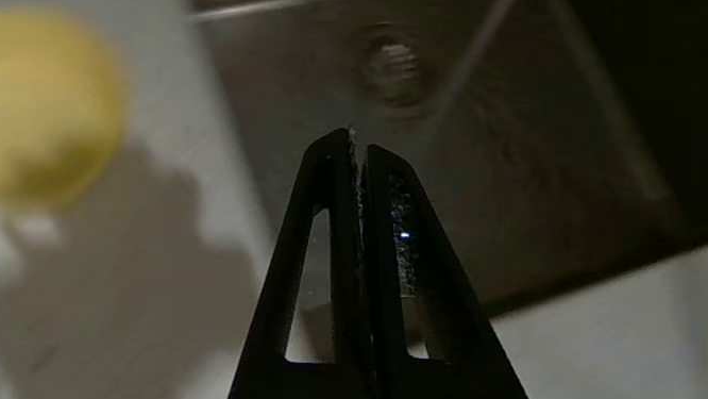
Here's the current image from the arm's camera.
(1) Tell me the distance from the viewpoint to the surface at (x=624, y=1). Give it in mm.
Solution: 769 mm
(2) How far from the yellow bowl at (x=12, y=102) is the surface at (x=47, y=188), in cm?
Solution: 6.7 cm
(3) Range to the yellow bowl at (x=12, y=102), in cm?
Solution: 40.8 cm
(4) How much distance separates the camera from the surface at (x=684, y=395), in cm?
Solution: 44.9 cm
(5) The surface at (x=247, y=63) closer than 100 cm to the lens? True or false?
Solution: True
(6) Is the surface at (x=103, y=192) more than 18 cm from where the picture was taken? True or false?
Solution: True
